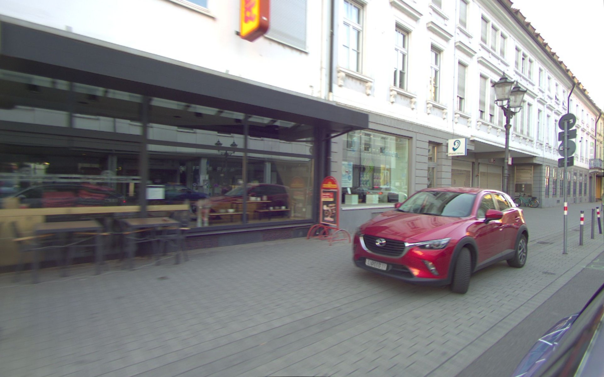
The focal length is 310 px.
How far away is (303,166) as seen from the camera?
9.29 m

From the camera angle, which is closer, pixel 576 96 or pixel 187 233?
pixel 187 233

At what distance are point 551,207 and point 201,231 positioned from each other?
25.7 meters

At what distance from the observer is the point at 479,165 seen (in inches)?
807

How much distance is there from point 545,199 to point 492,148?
9394 mm

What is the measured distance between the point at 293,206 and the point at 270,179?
5.19 feet

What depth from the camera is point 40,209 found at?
5.14m

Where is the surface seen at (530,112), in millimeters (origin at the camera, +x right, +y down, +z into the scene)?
(16169, -4827, 21693)

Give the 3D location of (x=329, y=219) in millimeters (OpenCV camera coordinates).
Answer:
(841, 881, 8286)

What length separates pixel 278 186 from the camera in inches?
403

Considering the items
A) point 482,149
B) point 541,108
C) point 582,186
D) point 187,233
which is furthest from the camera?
point 582,186

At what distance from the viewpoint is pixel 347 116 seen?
23.8 feet

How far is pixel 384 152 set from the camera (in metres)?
12.6

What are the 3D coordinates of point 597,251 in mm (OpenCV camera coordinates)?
(7259, 1558, 7562)

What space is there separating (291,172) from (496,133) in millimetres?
13786

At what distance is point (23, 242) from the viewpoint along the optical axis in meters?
4.78

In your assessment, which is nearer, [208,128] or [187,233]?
[187,233]

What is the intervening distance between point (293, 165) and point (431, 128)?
6649 millimetres

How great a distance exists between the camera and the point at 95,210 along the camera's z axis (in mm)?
5605

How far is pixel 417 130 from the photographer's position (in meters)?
12.2

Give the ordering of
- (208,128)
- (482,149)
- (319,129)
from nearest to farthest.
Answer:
(319,129), (208,128), (482,149)

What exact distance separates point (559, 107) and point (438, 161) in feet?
66.6

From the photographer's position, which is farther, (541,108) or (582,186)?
(582,186)
